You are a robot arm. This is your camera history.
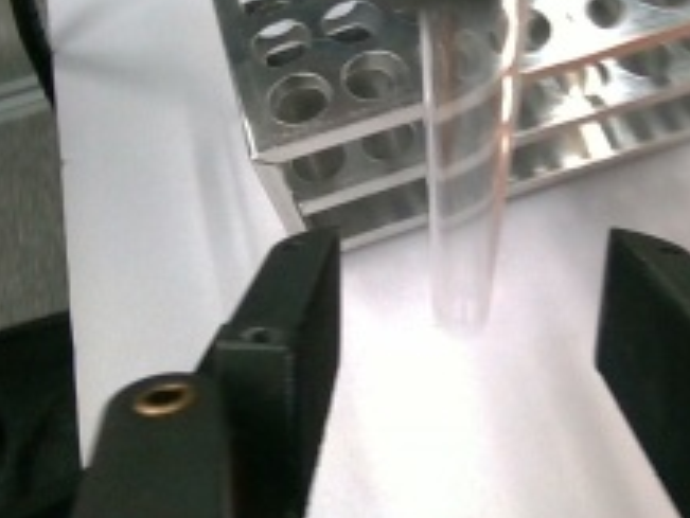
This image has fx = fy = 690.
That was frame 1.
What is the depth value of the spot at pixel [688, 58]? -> 8.7 inches
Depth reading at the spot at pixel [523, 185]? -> 9.8 inches
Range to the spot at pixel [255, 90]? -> 8.1 inches
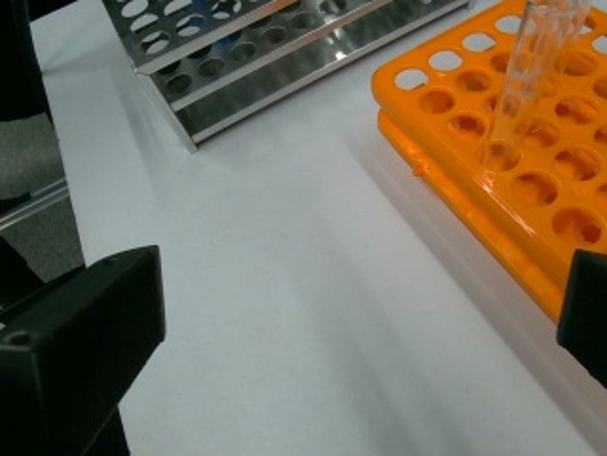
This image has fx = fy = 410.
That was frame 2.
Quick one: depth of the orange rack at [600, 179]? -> 6.5 inches
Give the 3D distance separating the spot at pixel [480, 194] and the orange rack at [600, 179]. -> 1.8 inches
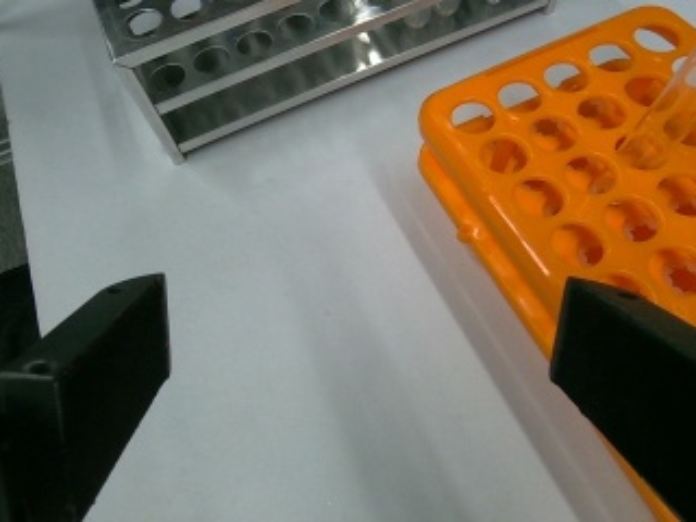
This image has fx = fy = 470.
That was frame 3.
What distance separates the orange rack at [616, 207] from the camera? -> 7.1 inches
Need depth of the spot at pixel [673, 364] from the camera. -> 2.8 inches
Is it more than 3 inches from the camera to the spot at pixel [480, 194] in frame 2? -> yes
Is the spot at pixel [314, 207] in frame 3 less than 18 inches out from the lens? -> yes
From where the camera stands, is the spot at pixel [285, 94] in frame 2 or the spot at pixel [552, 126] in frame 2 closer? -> the spot at pixel [552, 126] in frame 2
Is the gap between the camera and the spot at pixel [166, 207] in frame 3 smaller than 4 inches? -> no
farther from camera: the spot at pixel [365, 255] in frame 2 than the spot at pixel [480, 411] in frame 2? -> yes
